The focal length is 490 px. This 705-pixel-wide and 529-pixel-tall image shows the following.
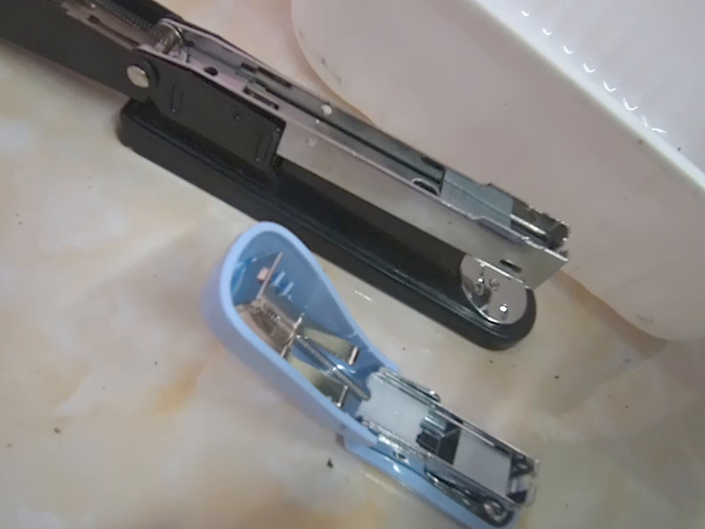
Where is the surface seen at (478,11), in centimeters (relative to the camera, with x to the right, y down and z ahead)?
(3.5, -6.5, 14.5)

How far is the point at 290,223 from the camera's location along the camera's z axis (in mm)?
160

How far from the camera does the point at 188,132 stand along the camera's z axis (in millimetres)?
153

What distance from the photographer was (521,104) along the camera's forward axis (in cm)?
15.8

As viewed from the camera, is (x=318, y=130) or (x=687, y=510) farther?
(x=687, y=510)

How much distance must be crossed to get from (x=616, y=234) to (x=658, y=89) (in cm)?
15.2

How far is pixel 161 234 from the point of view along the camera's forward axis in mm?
146

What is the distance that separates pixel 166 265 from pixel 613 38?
10.25 inches

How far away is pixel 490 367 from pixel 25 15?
0.562ft

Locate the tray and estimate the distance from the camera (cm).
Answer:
(572,109), 15.0 cm

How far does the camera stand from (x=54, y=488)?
0.106 meters

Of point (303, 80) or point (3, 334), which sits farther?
point (303, 80)

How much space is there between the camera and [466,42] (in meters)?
0.153

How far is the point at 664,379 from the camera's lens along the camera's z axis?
0.203 m

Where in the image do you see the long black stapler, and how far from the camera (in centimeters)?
[344, 148], 14.7 centimeters

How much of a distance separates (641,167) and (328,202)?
95 millimetres

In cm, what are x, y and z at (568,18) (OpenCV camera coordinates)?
(11.6, -12.2, 27.9)

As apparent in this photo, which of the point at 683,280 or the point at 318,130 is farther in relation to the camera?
the point at 683,280

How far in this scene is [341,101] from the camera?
20.3 centimetres
